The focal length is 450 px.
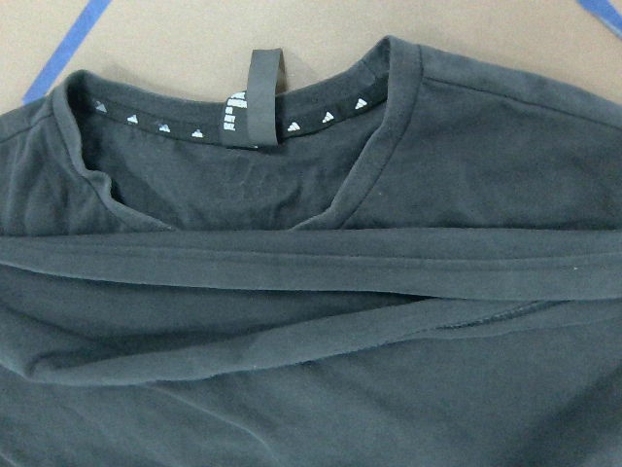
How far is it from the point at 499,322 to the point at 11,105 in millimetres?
329

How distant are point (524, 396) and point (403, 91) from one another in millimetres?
189

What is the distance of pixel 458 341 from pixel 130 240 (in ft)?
0.68

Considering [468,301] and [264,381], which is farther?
[264,381]

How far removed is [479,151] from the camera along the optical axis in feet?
0.79

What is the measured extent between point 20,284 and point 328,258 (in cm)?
21.3

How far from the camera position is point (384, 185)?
0.822 feet

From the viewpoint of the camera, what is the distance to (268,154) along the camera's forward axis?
0.26m

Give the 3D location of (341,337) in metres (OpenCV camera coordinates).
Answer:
(0.018, 0.063, 0.272)

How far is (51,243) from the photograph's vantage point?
0.959ft

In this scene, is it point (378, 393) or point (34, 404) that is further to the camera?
point (34, 404)

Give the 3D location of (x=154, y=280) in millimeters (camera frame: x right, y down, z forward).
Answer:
(-99, 30, 281)

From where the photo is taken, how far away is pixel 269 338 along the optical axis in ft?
0.91

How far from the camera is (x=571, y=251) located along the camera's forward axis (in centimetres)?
24.3

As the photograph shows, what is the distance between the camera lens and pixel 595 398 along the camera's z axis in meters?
0.25

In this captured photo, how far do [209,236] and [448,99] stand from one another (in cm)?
15.5

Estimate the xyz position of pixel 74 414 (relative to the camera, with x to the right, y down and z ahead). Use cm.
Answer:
(-16.8, 12.9, 31.6)

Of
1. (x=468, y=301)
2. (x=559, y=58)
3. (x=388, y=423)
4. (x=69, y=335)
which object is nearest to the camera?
(x=559, y=58)

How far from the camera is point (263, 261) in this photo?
265 mm

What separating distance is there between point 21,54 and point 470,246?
0.962 ft

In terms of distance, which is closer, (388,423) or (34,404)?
(388,423)

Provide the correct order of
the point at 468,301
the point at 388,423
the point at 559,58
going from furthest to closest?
the point at 388,423 > the point at 468,301 > the point at 559,58

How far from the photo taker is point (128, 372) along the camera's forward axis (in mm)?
291
